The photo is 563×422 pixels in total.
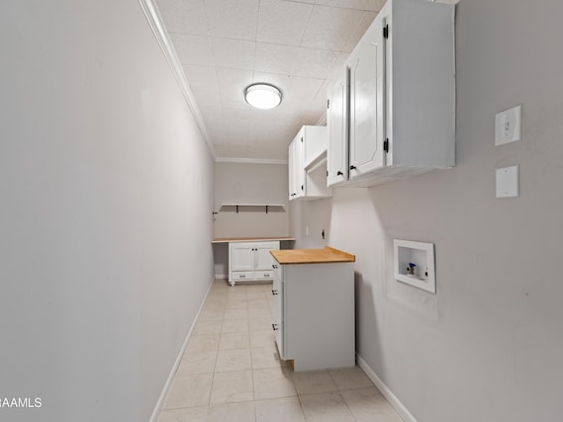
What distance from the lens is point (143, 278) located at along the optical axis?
133 cm

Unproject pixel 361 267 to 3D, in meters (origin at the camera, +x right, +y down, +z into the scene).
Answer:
(0.68, 0.48, 2.10)

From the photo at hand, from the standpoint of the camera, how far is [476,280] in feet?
3.67

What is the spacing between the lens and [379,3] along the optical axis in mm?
1428

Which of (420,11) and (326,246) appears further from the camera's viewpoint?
(326,246)

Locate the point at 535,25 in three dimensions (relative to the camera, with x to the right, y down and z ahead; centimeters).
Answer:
(90, -66, 91)

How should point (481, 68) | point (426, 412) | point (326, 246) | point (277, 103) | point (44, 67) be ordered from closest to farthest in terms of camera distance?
point (44, 67)
point (481, 68)
point (426, 412)
point (277, 103)
point (326, 246)

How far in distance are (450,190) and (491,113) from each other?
359mm

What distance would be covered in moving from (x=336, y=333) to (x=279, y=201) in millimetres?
3433

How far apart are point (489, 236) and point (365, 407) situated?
54.0 inches

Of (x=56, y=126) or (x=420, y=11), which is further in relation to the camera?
(x=420, y=11)

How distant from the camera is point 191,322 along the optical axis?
257 cm

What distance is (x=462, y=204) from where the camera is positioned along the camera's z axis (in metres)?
1.18

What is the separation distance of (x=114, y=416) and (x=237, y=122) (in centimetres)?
299

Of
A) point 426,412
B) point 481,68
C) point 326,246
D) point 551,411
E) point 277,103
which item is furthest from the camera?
point 326,246

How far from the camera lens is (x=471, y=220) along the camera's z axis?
1.14 metres

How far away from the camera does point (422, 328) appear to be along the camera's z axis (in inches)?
55.3

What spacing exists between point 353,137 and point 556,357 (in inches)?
49.1

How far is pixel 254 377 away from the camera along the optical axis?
74.8 inches

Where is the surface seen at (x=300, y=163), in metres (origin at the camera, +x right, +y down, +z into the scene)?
(0.22, -0.59, 3.01)

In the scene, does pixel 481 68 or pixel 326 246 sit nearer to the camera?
pixel 481 68

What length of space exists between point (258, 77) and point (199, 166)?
1450mm

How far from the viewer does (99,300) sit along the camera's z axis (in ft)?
3.00
